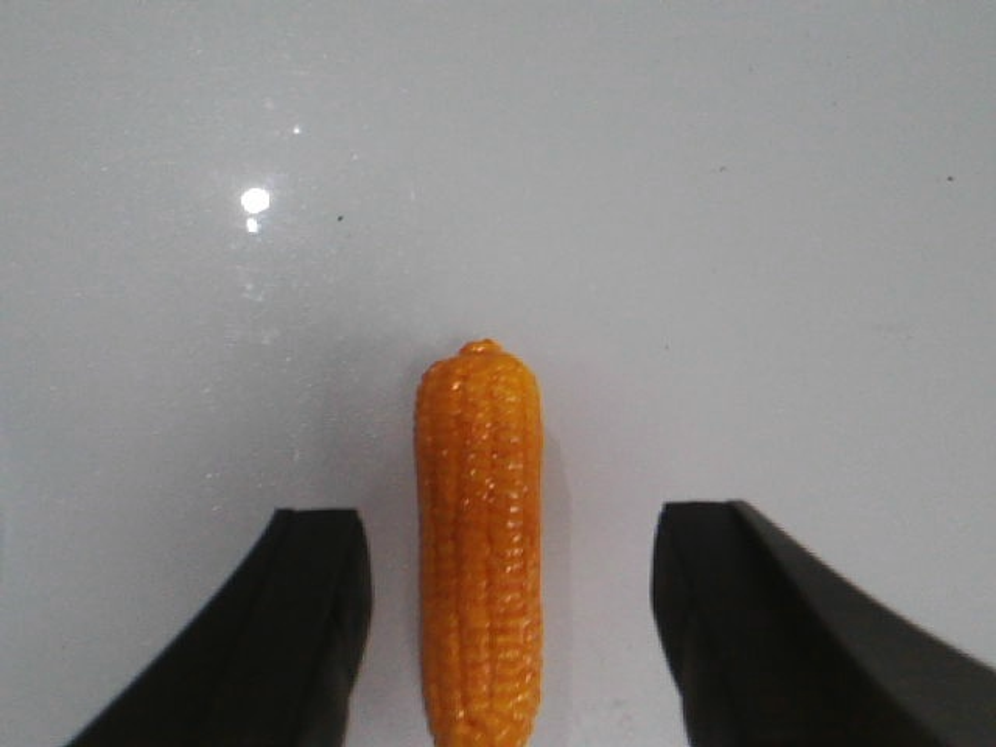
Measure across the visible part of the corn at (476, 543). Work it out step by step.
True size ≈ 3.7 cm
Edges: (422, 543), (539, 543)
Apparent size = 539 - 422 = 117 px
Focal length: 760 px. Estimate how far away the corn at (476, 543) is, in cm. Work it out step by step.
Depth = focal length * true size / apparent size = 760 * 3.7 / 117 = 24.0 cm
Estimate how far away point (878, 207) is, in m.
0.33
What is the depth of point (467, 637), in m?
0.23
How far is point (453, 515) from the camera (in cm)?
23.8
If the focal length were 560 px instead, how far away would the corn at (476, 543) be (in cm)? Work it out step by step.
Depth = focal length * true size / apparent size = 560 * 3.7 / 117 = 17.7 cm
